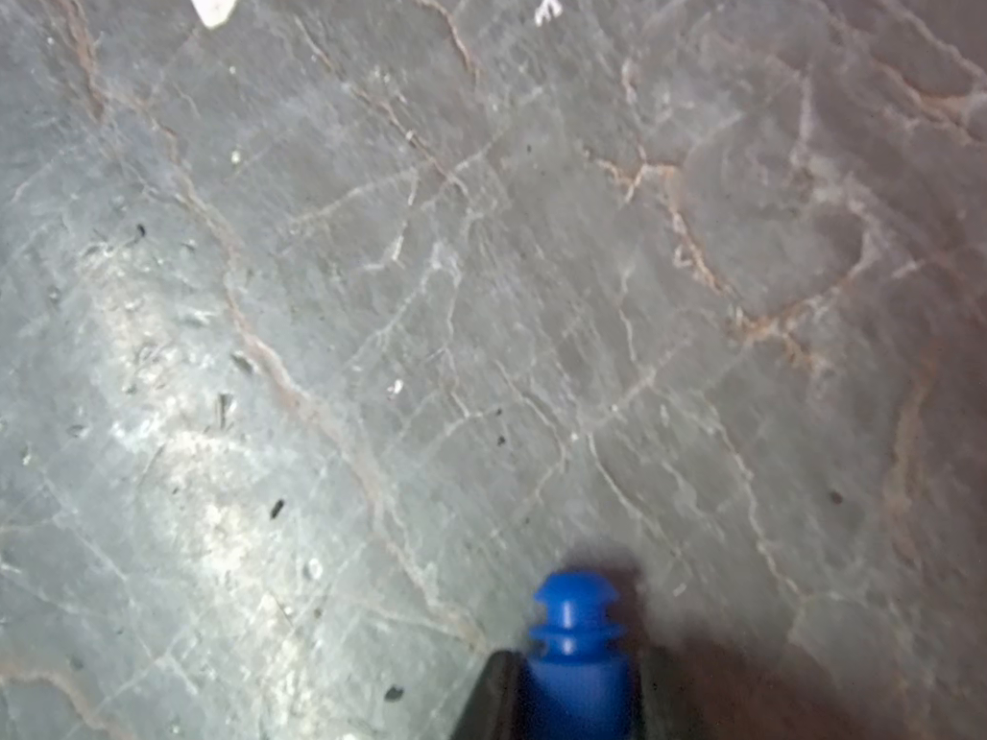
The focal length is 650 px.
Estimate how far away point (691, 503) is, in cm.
10.3
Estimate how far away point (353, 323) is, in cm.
10.8
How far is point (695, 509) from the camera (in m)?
0.103
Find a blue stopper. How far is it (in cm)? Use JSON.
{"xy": [577, 709], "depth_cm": 8.7}
